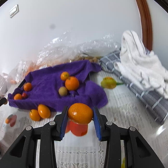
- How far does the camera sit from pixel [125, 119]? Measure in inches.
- Around 5.7 in.
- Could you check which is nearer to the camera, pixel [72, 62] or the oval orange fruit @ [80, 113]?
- The oval orange fruit @ [80, 113].
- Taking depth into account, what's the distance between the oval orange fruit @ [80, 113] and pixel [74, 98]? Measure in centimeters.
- Around 7.6 cm.
